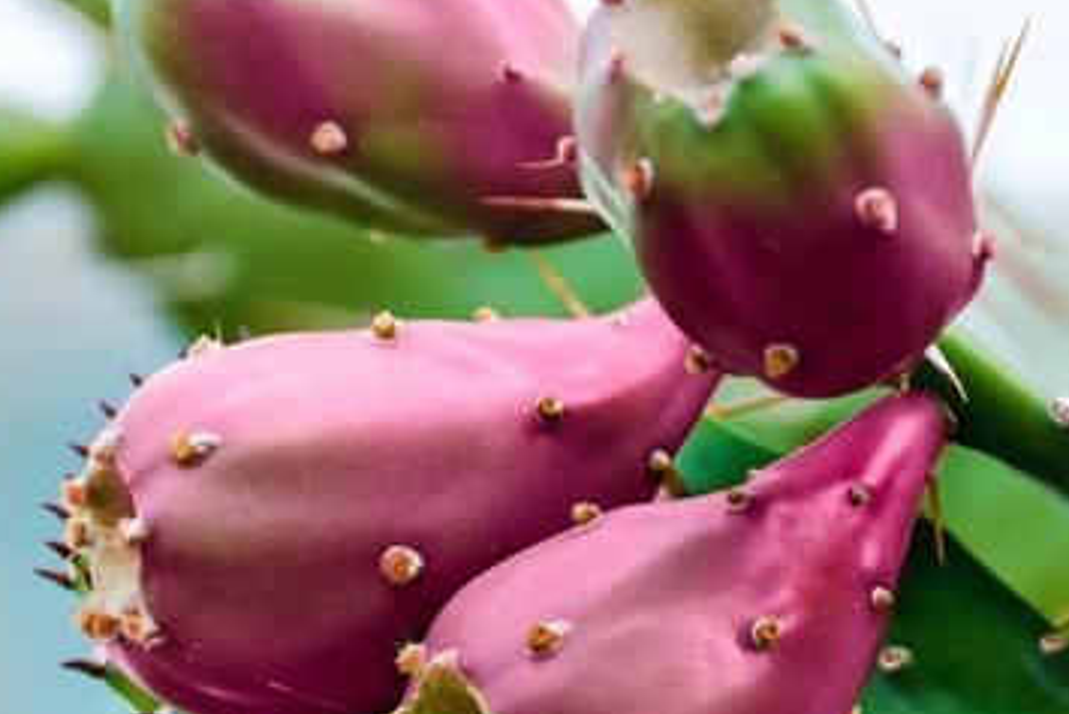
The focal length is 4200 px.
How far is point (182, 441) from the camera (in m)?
0.453
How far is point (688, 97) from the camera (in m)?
0.427
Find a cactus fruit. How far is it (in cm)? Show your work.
Location: (353, 495)
Edges: (82, 616), (685, 357)
Size in pixels = √((685 − 82)² + (616 − 357)²) = 656 px
Real size ≈ 7.2 cm
Distance = focal length × real size / size in pixels = 4200 × 7.2 / 656 = 46.1 cm
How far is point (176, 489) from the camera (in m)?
0.453
